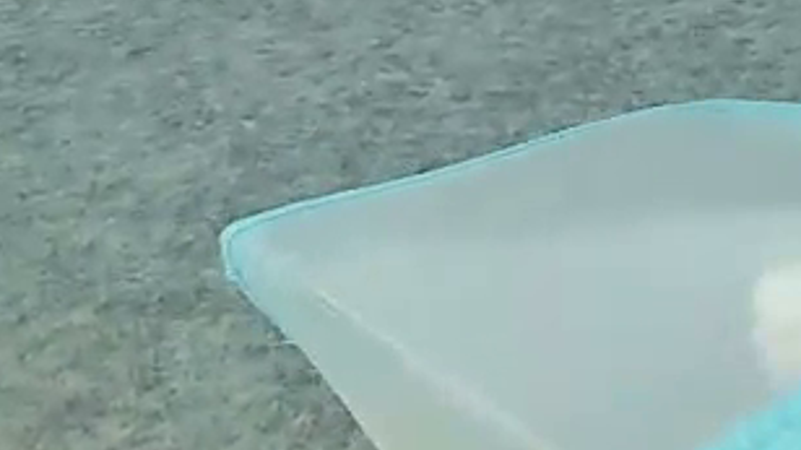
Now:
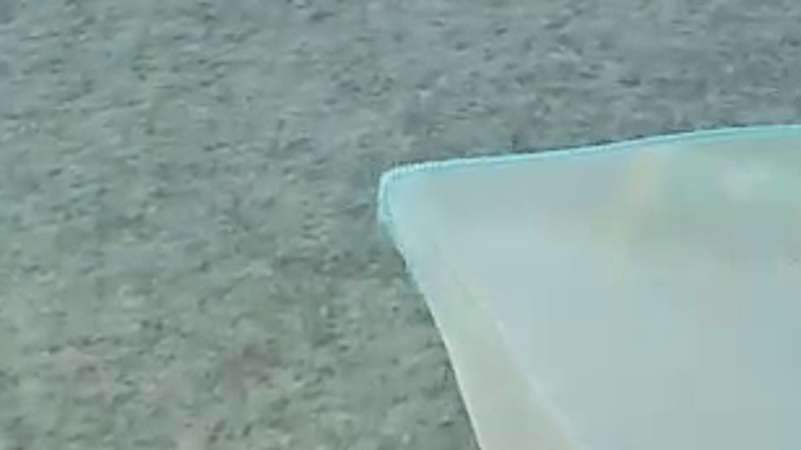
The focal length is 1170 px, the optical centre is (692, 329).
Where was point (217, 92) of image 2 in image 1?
[30, 138]
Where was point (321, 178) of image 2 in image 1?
[144, 218]
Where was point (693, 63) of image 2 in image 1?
[524, 74]
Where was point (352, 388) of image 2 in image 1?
[182, 432]
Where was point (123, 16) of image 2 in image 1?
out of view
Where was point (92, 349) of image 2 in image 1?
out of view
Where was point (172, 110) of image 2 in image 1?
out of view
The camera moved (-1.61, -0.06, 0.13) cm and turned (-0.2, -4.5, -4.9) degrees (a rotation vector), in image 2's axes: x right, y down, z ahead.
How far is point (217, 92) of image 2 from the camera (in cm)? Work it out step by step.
In image 1: (30, 138)
Lens distortion: small
Without the rotation = (30, 138) rotated by (0.2, 4.5, 4.9) degrees = (164, 91)
Parallax in x = 164 − 217 = -53 px
Pixels from centre = 164 − 692 = -528 px
Depth = (focal length × move right − pixels from centre × move ahead) ÷ parallax = (1170 × (-1.61) − (-528) × 0.13) ÷ (-53) = (-1883.7 − (-68.64)) ÷ (-53) = -1815.06 ÷ (-53) = 34.2 cm
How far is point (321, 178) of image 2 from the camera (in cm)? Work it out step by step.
In image 1: (144, 218)
Lens distortion: small
Without the rotation = (144, 218) rotated by (0.2, 4.5, 4.9) degrees = (263, 176)
Parallax in x = 263 − 321 = -58 px
Pixels from centre = 263 − 692 = -429 px
Depth = (focal length × move right − pixels from centre × move ahead) ÷ parallax = (1170 × (-1.61) − (-429) × 0.13) ÷ (-58) = (-1883.7 − (-55.77)) ÷ (-58) = -1827.93 ÷ (-58) = 31.5 cm
